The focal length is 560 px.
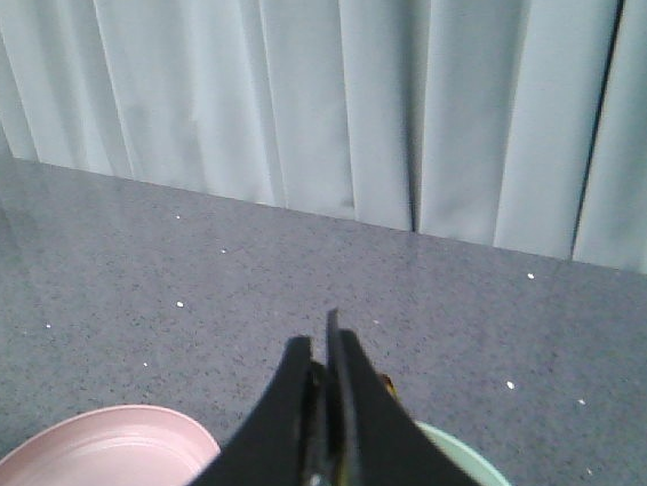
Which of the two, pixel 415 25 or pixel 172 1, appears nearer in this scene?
pixel 415 25

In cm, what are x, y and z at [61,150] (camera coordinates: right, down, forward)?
(-49.5, -17.5, 105.5)

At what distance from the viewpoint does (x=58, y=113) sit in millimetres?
1005

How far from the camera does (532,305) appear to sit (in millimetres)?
620

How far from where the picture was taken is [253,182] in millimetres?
866

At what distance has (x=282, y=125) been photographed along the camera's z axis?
777 mm

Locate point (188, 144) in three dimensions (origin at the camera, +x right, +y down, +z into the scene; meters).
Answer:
(-0.216, -0.156, 0.888)

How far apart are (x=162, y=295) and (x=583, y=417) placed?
464 millimetres

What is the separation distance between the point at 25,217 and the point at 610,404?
2.751ft

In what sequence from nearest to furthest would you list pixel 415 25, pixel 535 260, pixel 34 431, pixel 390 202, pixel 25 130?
pixel 34 431 < pixel 415 25 < pixel 535 260 < pixel 390 202 < pixel 25 130

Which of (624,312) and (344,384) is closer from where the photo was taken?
(344,384)

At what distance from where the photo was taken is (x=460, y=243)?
742 millimetres

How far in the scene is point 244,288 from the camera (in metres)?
0.683

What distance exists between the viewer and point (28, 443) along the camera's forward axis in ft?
1.510

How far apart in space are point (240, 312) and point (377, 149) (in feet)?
0.895

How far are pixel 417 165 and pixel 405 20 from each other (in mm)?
181

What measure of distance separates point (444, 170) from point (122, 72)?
52.2cm

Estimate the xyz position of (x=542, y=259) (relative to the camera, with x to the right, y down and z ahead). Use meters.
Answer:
(0.267, 0.019, 0.698)

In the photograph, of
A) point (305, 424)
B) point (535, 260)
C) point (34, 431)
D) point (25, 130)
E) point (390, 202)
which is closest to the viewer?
point (305, 424)

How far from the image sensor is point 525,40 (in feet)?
1.936

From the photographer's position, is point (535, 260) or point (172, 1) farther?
point (172, 1)

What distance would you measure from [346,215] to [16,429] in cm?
47.7

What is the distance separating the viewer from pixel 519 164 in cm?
65.7
